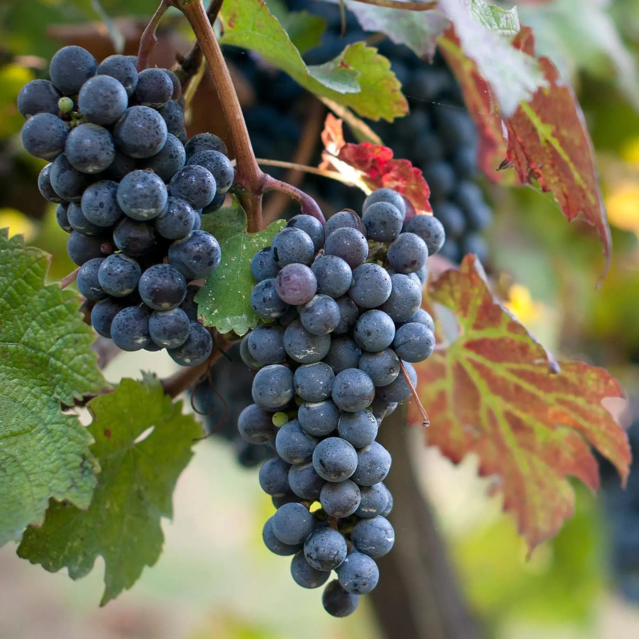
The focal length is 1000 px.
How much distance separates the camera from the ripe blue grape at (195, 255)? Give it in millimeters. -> 310 millimeters
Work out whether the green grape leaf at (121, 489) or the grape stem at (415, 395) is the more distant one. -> the green grape leaf
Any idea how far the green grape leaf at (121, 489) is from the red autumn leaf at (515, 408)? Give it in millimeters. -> 167 millimeters
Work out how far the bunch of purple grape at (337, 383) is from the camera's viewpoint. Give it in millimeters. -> 306 millimeters
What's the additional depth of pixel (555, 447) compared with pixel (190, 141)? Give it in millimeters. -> 96 millimeters
